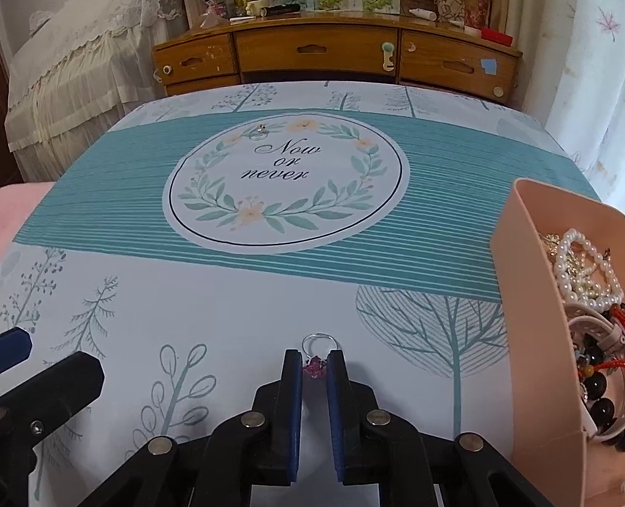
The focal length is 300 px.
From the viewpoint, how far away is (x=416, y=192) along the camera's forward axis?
0.21m

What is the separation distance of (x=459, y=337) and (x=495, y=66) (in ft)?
2.84

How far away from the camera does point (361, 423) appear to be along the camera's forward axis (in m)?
0.07

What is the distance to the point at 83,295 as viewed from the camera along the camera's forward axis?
0.544ft

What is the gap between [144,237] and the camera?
19.6 centimetres

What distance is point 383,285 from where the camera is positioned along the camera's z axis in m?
0.16

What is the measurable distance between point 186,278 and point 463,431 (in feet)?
0.55

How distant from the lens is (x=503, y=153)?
9.90 inches

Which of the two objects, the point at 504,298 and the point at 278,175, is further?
the point at 278,175

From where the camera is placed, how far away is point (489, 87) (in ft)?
2.17

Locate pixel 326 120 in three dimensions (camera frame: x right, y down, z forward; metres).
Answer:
(0.015, -0.141, 0.295)

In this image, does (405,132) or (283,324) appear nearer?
(283,324)

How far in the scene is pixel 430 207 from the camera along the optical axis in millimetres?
195

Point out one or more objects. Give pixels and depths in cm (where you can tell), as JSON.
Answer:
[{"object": "jewelry-filled pink box", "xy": [525, 264], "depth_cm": 12.1}, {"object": "silver ring", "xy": [317, 354]}]

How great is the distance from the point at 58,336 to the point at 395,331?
0.21 m

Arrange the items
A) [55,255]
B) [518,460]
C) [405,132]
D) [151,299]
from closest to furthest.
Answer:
[518,460]
[151,299]
[55,255]
[405,132]

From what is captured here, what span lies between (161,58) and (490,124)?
1.08 m

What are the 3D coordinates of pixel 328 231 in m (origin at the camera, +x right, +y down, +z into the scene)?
(0.010, -0.013, 0.185)
